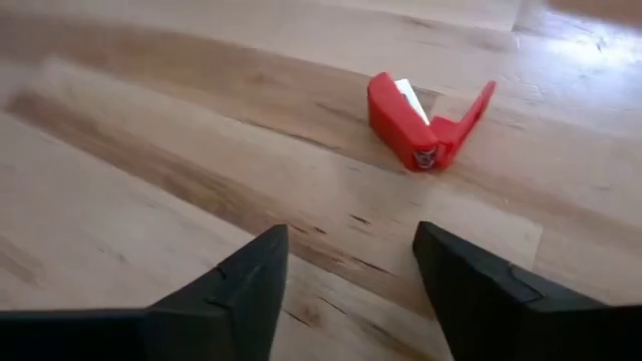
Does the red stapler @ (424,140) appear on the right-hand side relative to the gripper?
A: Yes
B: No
A
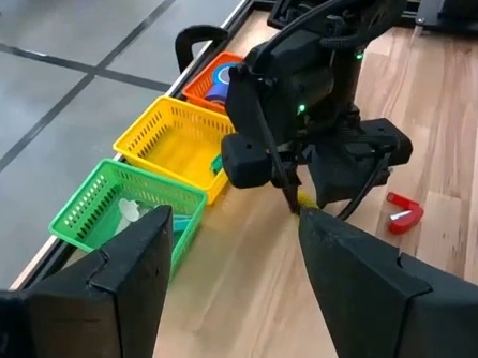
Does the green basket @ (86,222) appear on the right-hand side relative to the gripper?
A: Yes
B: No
B
